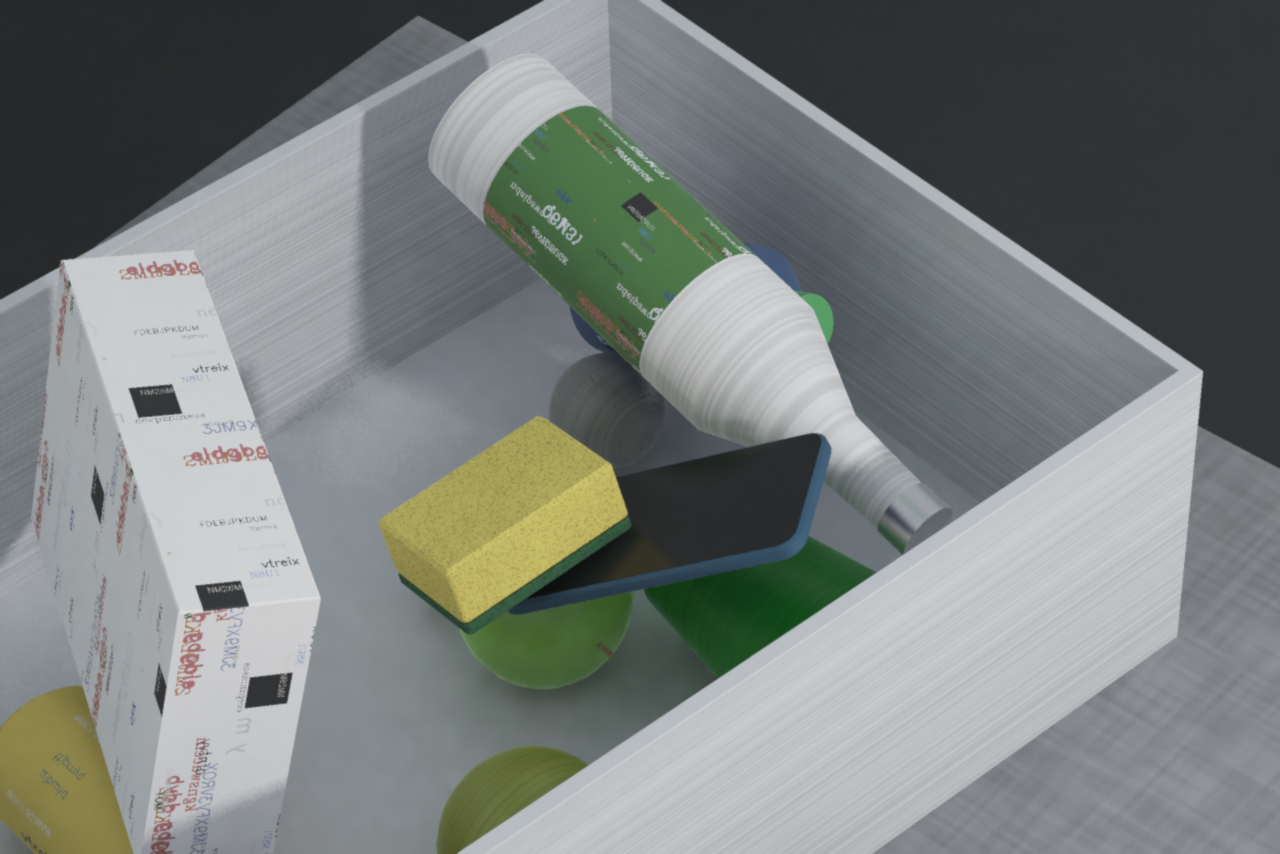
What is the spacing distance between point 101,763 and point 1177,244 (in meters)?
1.491

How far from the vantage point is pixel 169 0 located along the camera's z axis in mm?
3326

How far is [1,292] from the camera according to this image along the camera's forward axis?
120.91 inches

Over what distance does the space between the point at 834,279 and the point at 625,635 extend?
0.207m

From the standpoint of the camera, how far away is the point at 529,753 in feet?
5.741

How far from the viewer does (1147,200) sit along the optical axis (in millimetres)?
3115

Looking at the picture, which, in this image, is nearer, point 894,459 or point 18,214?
point 894,459

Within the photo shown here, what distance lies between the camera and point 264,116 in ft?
10.547

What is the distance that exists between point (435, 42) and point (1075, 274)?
93.4 centimetres

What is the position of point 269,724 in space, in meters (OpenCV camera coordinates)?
(-0.153, 0.122, 1.670)

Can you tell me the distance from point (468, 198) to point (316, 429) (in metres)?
0.180

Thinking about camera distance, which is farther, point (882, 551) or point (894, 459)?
point (882, 551)

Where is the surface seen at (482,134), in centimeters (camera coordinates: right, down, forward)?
(-7.3, -13.5, 187.5)

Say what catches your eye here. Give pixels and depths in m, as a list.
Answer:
- box (171, 556): 1.626 m
- sponge (505, 524): 1.759 m

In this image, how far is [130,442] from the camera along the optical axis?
166.9 centimetres

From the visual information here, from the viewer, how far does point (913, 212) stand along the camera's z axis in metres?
1.887

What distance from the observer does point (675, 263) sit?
183.0 cm
